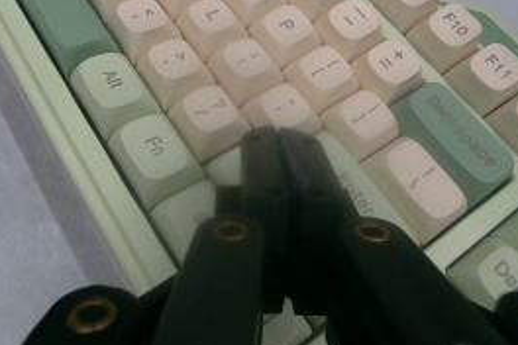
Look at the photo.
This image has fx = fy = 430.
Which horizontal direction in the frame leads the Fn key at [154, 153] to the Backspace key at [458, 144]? right
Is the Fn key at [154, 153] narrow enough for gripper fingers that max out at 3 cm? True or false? true
